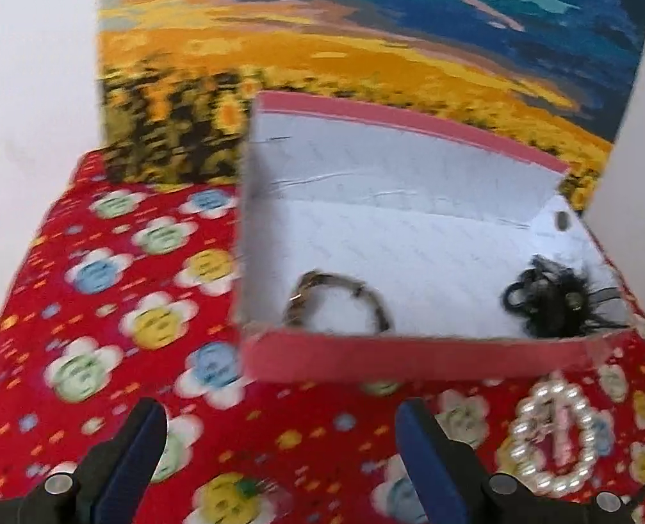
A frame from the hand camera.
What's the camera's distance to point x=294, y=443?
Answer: approx. 17.7 cm
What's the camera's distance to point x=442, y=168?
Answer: approx. 31.4 cm
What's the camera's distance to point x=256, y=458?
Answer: approx. 16.8 cm
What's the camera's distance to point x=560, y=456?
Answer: approx. 18.4 cm
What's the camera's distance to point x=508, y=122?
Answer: approx. 32.0 cm
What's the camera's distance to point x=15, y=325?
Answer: approx. 18.3 cm
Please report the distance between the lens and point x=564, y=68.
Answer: approx. 28.7 cm
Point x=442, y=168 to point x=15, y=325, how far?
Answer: approx. 33.3 cm
